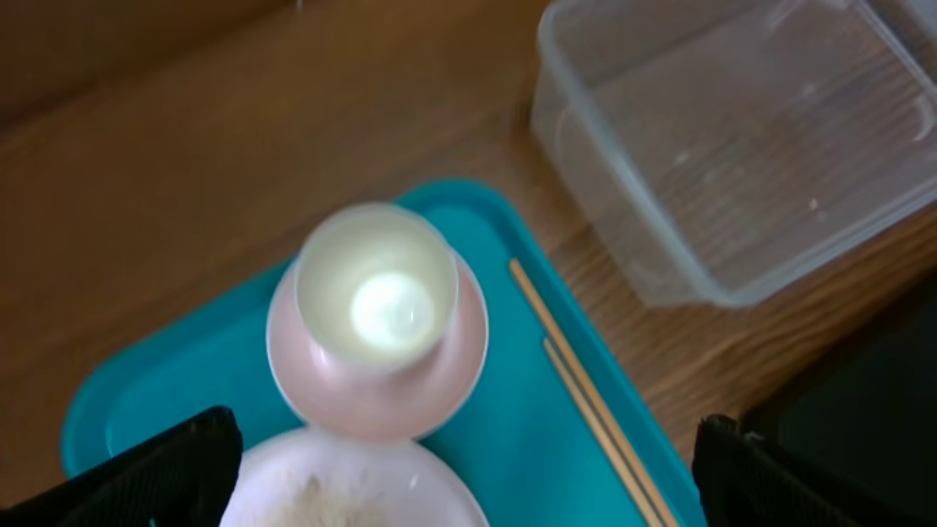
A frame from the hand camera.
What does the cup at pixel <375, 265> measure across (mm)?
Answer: 76 millimeters.
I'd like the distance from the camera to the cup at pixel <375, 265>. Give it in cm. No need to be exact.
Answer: 23 centimeters.
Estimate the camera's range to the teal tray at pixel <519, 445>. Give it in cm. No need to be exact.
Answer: 29 centimeters.
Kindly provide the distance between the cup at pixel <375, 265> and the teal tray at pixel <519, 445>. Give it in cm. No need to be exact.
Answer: 15 centimeters.
